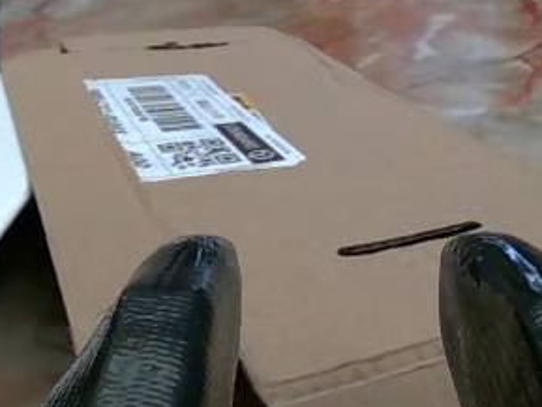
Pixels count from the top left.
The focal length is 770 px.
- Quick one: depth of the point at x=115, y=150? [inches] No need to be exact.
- 9 in
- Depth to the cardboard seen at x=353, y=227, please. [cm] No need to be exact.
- 19 cm
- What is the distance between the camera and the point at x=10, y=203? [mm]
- 221 mm
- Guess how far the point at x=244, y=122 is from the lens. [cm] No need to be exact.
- 26 cm
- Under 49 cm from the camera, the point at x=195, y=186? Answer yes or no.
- yes
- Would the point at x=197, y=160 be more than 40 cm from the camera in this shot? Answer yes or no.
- no
